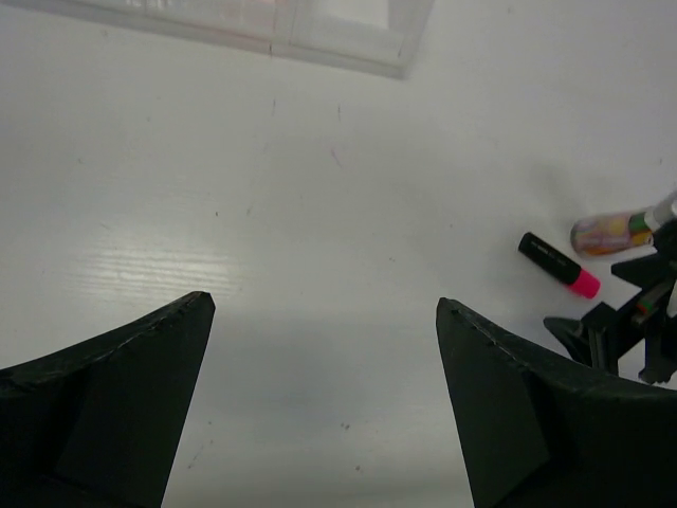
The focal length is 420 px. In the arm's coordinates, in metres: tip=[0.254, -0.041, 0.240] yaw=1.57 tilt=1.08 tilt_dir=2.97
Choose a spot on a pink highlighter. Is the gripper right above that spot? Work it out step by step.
Pink highlighter: at (542, 253)
Spot straight below the gripper: (253, 318)
Offset right in the picture ≈ 0.302 m
Offset up in the picture ≈ 0.073 m
Picture right, in the arm's axes = (cos(yaw), sin(yaw)) = (cos(1.57), sin(1.57)) = (0.001, 1.000)
Picture up, in the arm's axes = (-sin(yaw), cos(yaw)) = (-1.000, 0.001)
Move = offset right × picture right + offset up × picture up = 0.302 × (0.001, 1.000) + 0.073 × (-1.000, 0.001) = (-0.073, 0.302) m
Target = tip + move = (0.254, -0.041) + (-0.073, 0.302) = (0.181, 0.261) m
Length of the move = √((-0.073)² + 0.302²) = 0.311 m
Lined up (within 0.02 m)? 0.311 ≥ 0.02, so no
